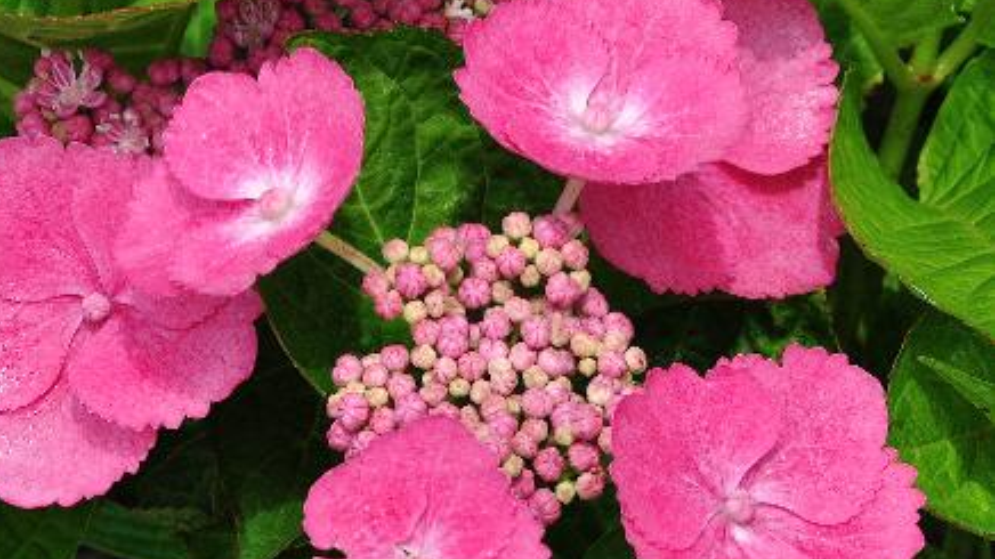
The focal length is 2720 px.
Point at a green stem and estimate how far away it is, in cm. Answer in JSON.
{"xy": [909, 108], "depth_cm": 43.2}
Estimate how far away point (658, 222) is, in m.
0.381
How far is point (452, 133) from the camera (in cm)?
39.6
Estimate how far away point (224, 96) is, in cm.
36.6
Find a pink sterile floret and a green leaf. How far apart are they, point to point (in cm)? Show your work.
Pink sterile floret: pixel (58, 329), depth ≈ 37.5 cm
Green leaf: pixel (393, 190), depth ≈ 39.2 cm
Difference across the image ≈ 5.0 cm
Depth difference = 39.2 - 37.5 = 1.7 cm
Distance = √(difference across the image² + depth difference²) = √(5.0² + 1.7²) = 5.3 cm
